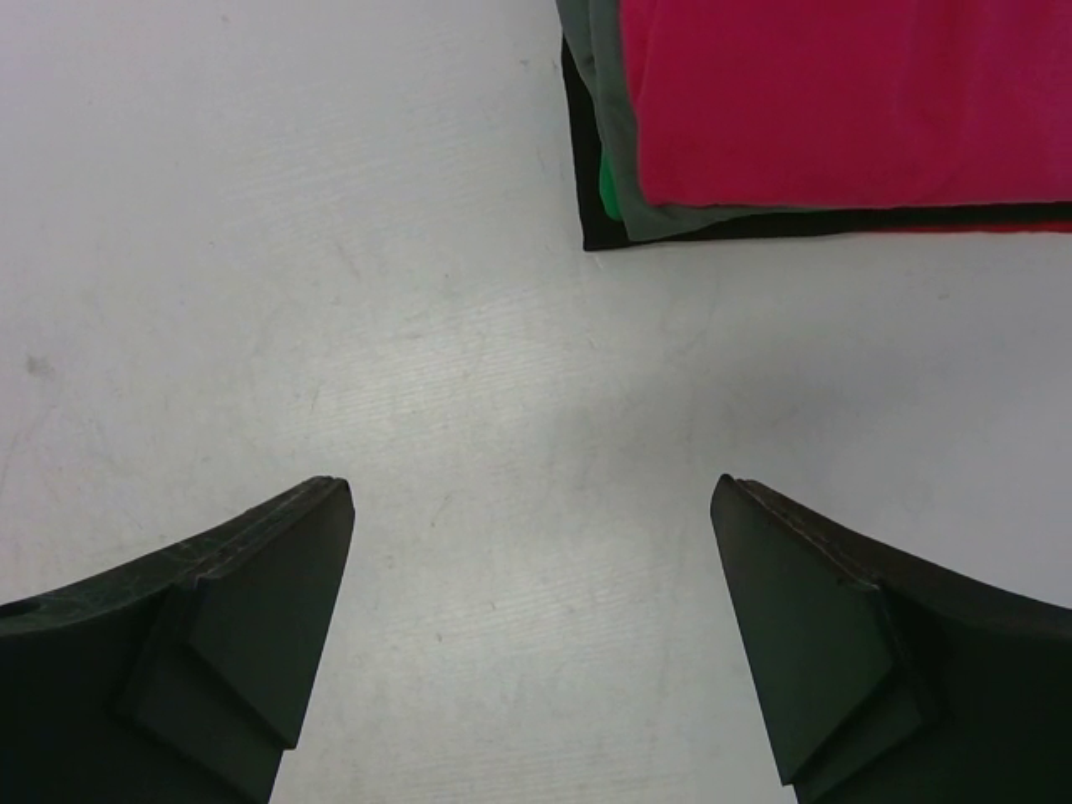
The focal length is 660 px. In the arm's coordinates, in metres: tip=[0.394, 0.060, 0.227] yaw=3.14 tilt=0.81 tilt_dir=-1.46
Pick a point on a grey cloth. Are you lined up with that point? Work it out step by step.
Grey cloth: at (679, 221)
Going straight down, the gripper lands at: (573, 409)
Error right in the picture ~ 0.052 m
Error up in the picture ~ 0.094 m
Picture right, in the arm's axes = (cos(yaw), sin(yaw)) = (cos(3.14), sin(3.14)) = (-1.000, 0.002)
Picture up, in the arm's axes = (-sin(yaw), cos(yaw)) = (-0.002, -1.000)
Move = error right * picture right + error up * picture up = 0.052 * (-1.000, 0.002) + 0.094 * (-0.002, -1.000) = (-0.052, -0.094) m
Goal = tip + move = (0.394, 0.060) + (-0.052, -0.094) = (0.342, -0.034) m
Distance to move = sqrt((-0.052)**2 + (-0.094)**2) = 0.107 m
Lined up (within 0.02 m)? 0.107 >= 0.02, so no
